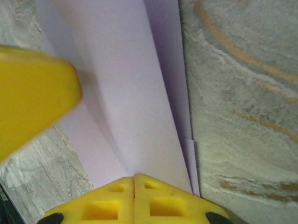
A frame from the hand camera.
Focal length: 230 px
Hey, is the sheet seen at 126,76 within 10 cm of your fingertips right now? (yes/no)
yes
